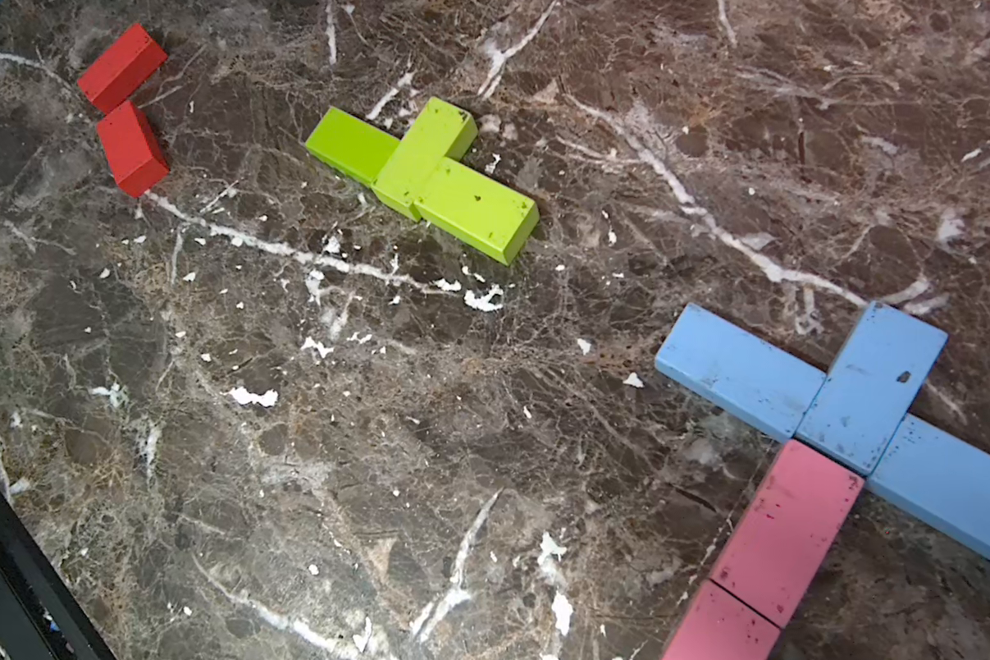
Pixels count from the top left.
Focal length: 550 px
The longest measurement of the lime green block at pixel 467,203 is around 6.3 cm.
Relative to the camera, the lime green block at pixel 467,203 sits at a depth of 28.5 cm.
The real width of the lime green block at pixel 467,203 is roughly 3.4 cm.
